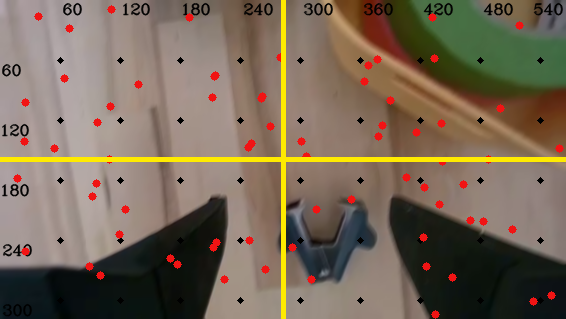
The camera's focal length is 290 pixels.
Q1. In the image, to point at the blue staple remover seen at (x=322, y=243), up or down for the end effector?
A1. Down

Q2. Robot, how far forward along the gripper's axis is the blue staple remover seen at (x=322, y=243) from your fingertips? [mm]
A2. 44 mm

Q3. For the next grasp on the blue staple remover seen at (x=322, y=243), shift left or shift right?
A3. Right

